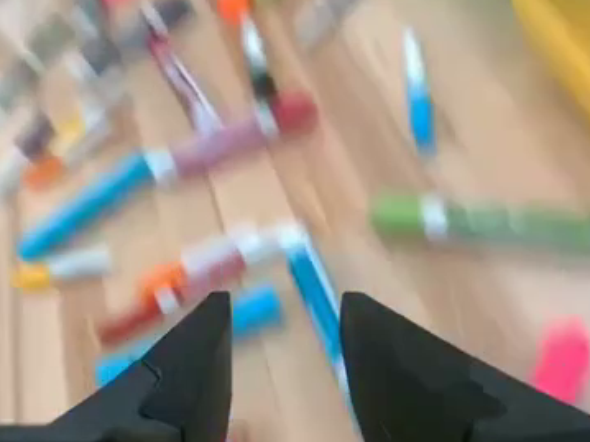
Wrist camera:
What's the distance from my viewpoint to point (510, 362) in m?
0.253 metres
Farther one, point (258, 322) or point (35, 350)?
point (35, 350)
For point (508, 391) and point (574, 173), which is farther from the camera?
point (574, 173)
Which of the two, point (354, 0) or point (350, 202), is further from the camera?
point (354, 0)
